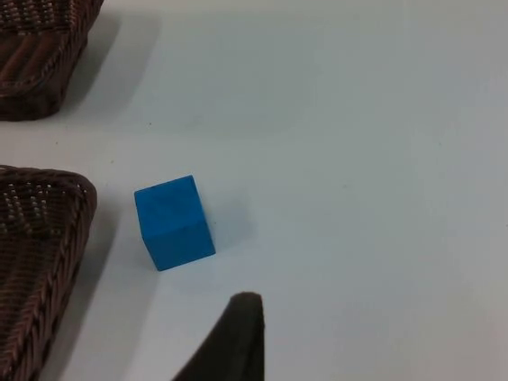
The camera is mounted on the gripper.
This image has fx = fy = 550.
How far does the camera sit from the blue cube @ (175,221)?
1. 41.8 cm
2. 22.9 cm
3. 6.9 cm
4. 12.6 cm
1. 41.8 cm
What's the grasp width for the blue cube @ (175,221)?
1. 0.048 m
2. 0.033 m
1. 0.048 m
